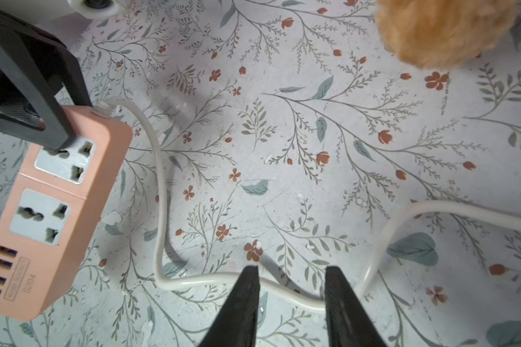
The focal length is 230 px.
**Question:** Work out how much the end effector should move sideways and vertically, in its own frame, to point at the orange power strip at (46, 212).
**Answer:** 180 millimeters left / 26 millimeters down

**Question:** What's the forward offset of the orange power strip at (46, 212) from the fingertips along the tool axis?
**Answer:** about 67 millimeters

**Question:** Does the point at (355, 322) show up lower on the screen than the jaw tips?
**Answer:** yes

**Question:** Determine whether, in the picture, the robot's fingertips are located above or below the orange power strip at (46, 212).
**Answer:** below

